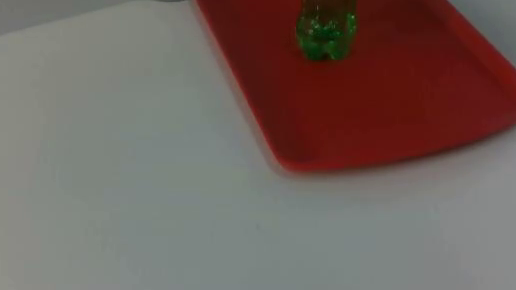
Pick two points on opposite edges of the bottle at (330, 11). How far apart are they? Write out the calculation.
Actual size: about 5.4 cm
Edge pixels: (301, 9), (355, 13)
Size in pixels = sqrt((355 - 301)^2 + (13 - 9)^2) = 54 px
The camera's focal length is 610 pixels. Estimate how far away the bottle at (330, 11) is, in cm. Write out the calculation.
Depth = focal length * actual size / size in pixels = 610 * 5.4 / 54 = 61.0 cm
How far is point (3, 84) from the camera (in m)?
0.66
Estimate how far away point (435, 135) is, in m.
0.56
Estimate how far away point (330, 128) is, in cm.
57.7
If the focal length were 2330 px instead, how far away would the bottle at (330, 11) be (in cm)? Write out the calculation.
Depth = focal length * actual size / size in pixels = 2330 * 5.4 / 54 = 233.0 cm
